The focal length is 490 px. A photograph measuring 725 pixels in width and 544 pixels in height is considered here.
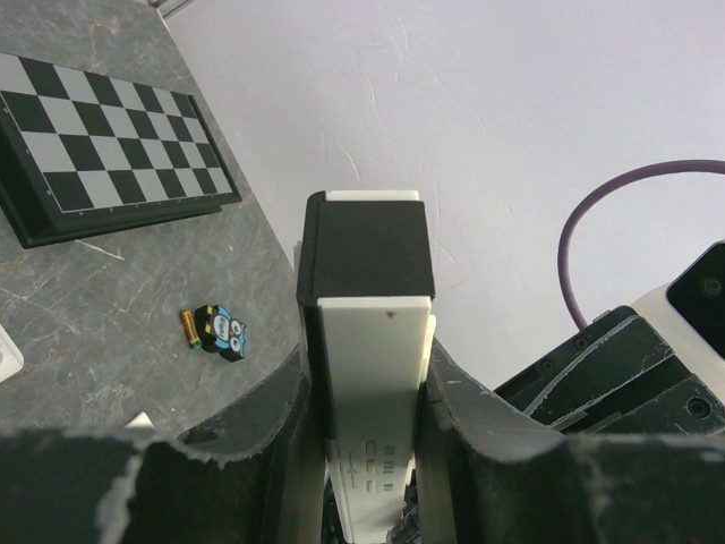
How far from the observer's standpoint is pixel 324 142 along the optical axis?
0.811 m

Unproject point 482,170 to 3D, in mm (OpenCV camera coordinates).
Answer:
(191, -162, 776)

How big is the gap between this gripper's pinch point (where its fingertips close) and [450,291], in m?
0.709

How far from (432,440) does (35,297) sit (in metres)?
0.414

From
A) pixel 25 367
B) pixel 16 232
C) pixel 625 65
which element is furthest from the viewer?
pixel 625 65

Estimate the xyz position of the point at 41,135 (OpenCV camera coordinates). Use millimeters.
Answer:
(-269, -114, 414)

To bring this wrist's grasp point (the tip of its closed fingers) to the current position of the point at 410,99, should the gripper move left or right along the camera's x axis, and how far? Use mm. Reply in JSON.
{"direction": "right", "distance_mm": 73}

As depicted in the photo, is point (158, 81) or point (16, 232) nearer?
point (16, 232)

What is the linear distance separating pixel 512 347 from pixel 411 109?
43.7 cm

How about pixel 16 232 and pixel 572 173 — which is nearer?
pixel 16 232

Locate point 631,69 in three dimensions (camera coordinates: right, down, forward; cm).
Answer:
(39.0, -29.3, 69.3)

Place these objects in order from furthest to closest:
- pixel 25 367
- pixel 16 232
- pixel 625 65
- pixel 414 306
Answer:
pixel 625 65 → pixel 16 232 → pixel 25 367 → pixel 414 306

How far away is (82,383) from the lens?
0.404m

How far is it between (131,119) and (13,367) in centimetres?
30.1

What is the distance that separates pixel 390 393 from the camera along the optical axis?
0.100 meters

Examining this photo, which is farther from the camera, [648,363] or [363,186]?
[363,186]

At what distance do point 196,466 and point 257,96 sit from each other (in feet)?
2.766

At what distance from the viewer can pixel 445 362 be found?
0.110 metres

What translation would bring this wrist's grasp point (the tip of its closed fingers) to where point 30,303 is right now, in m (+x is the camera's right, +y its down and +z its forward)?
(-0.264, 0.005, 0.241)

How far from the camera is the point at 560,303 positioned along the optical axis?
0.811 m

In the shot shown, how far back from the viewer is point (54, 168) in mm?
414

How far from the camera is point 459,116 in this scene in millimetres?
760

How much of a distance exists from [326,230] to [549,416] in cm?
13.8

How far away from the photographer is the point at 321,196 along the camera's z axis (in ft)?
0.313

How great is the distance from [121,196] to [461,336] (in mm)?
591

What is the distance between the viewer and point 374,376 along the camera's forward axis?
0.095m

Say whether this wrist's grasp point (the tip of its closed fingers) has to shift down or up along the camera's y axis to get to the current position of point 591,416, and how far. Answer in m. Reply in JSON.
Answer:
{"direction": "down", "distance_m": 0.037}
